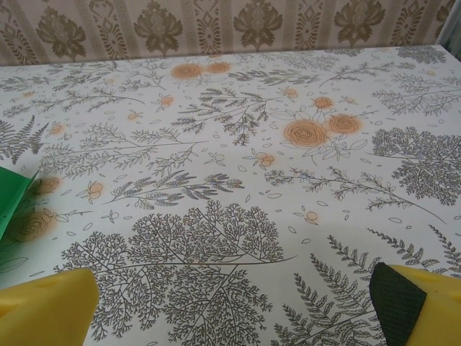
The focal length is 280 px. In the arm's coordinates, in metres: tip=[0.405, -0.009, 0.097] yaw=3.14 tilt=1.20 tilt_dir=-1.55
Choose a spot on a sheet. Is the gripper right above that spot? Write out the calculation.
Sheet: pixel (233, 192)
Where the gripper would land: (243, 342)
Gap right in the picture ~ -0.004 m
Gap up in the picture ~ 0.105 m
Picture right, in the arm's axes = (cos(yaw), sin(yaw)) = (cos(3.14), sin(3.14)) = (-1.000, 0.002)
Picture up, in the arm's axes = (-sin(yaw), cos(yaw)) = (-0.002, -1.000)
Move = gap right * picture right + gap up * picture up = -0.004 * (-1.000, 0.002) + 0.105 * (-0.002, -1.000) = (0.004, -0.105) m
New position = tip + move = (0.405, -0.009) + (0.004, -0.105) = (0.409, -0.114) m
Distance to move = sqrt(0.004**2 + (-0.105)**2) = 0.105 m
Lined up (within 0.02 m)? 0.105 >= 0.02, so no
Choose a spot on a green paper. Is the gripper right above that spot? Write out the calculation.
Green paper: pixel (15, 184)
Where the gripper would land: (243, 342)
Gap right in the picture ~ -0.176 m
Gap up in the picture ~ 0.110 m
Picture right, in the arm's axes = (cos(yaw), sin(yaw)) = (cos(3.14), sin(3.14)) = (-1.000, 0.002)
Picture up, in the arm's axes = (-sin(yaw), cos(yaw)) = (-0.002, -1.000)
Move = gap right * picture right + gap up * picture up = -0.176 * (-1.000, 0.002) + 0.110 * (-0.002, -1.000) = (0.176, -0.110) m
New position = tip + move = (0.405, -0.009) + (0.176, -0.110) = (0.581, -0.119) m
Distance to move = sqrt(0.176**2 + (-0.110)**2) = 0.208 m
Lined up (within 0.02 m)? 0.208 >= 0.02, so no
